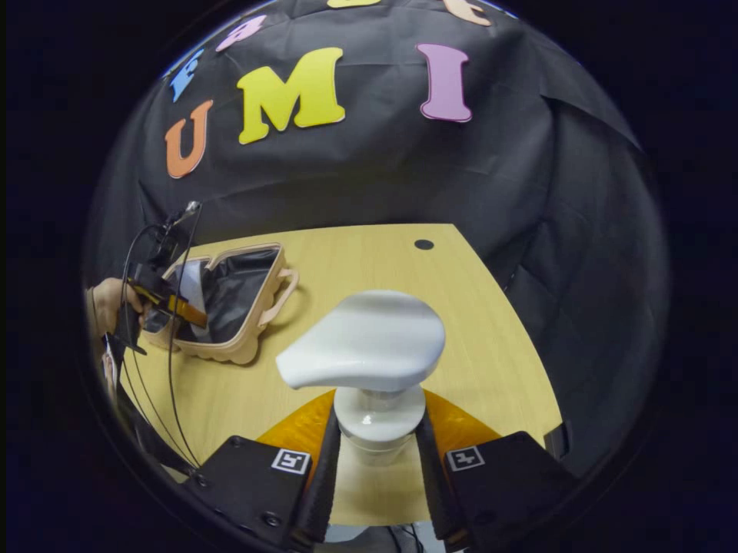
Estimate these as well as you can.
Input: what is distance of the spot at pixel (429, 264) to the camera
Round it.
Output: 24 inches
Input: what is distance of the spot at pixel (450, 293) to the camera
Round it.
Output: 21 inches
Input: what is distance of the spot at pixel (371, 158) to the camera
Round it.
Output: 27 inches
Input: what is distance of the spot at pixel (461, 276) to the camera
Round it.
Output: 23 inches
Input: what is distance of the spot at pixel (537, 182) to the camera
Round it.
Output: 28 inches
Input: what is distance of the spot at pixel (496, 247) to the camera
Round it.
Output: 36 inches
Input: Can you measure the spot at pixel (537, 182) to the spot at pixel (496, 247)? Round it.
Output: 14 inches
